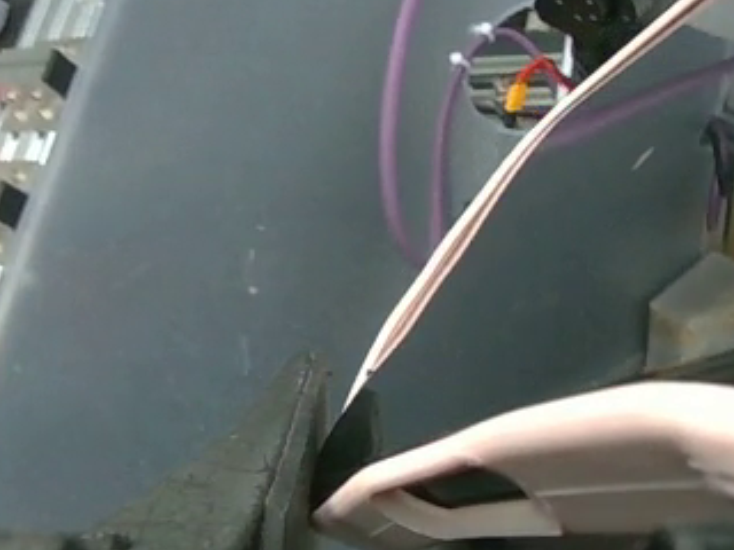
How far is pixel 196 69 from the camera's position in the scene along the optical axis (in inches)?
27.39

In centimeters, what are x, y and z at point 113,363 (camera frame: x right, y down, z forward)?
(-17.2, 6.0, 62.2)

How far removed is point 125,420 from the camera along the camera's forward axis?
597mm

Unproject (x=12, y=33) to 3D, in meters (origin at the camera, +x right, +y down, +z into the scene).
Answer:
(-0.991, -0.679, 2.554)

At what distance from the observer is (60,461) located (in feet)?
2.00

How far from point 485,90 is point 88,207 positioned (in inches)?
12.64

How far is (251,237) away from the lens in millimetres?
609

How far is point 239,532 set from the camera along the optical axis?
0.08 metres

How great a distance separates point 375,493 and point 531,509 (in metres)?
0.02

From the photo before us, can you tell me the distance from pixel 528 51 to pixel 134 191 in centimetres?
30.9

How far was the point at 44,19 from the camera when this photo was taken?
2.668 feet

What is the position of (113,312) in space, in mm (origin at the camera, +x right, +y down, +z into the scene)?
(-177, 26, 639)

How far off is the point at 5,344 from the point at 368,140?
0.31 metres

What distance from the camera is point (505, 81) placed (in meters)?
0.55

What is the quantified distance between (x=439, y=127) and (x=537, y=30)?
0.281 ft

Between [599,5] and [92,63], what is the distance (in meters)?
0.47

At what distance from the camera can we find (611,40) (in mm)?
465

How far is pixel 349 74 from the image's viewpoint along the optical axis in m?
0.62
